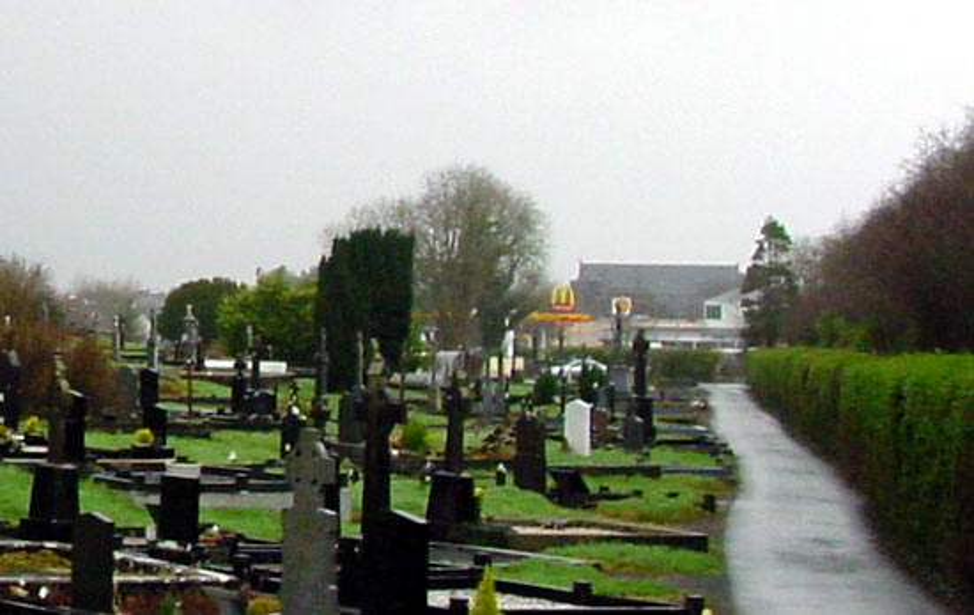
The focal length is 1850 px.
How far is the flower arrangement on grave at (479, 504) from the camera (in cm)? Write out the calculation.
Opposite edges: (480, 486), (477, 518)
Real span ≈ 33.6 cm
Span in pixels = √((480 − 477)² + (518 − 486)²) = 32 px
Distance = focal length × real span / span in pixels = 1850 × 33.6 / 32 = 1942.5 cm
